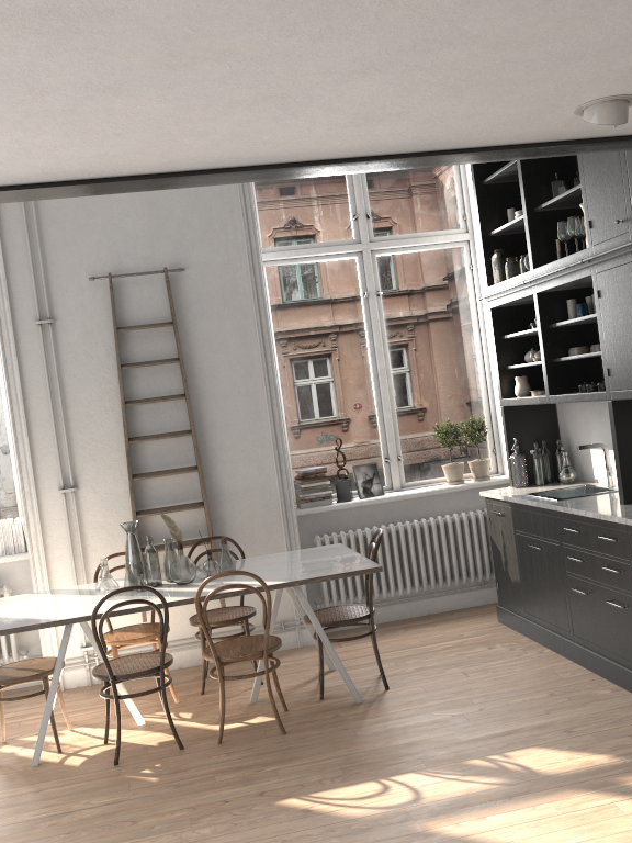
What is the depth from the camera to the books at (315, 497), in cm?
736.8
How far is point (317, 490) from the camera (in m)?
7.371
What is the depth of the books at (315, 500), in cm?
736.9
